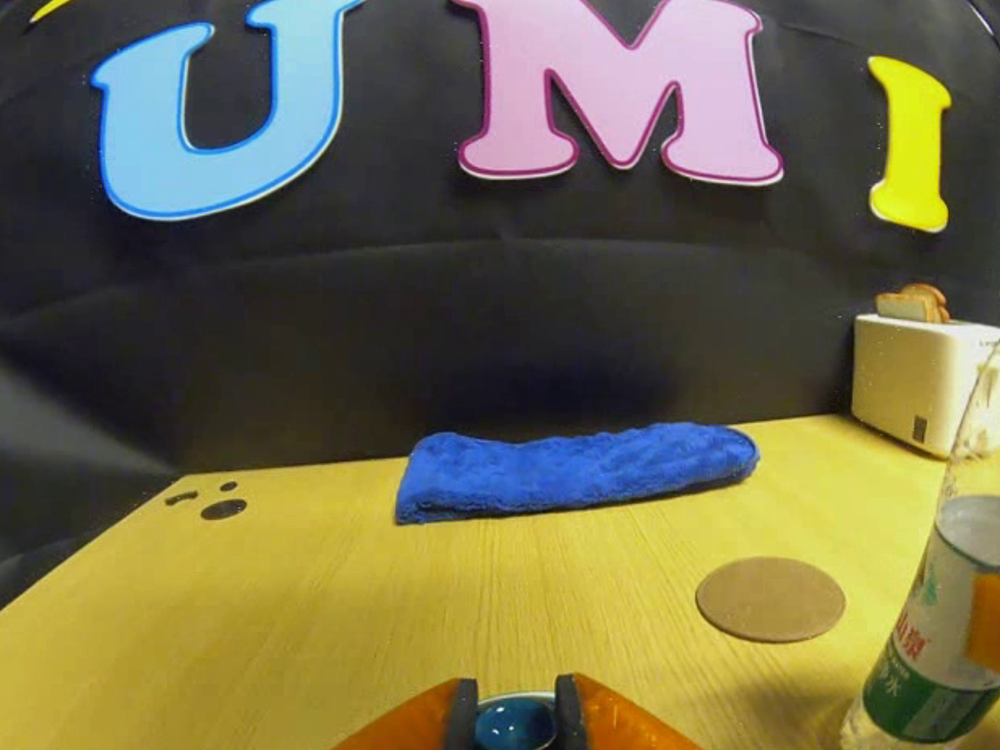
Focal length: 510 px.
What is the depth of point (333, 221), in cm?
45.7
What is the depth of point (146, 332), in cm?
48.6
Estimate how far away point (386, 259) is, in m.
0.483
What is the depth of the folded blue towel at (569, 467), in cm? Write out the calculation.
Real size ~ 34.0 cm
Edge pixels: (403, 480), (758, 454)
Size in pixels = sqrt((758 - 403)**2 + (480 - 454)**2) = 356 px
Distance from the camera = focal length * real size / size in pixels = 510 * 34.0 / 356 = 48.7 cm
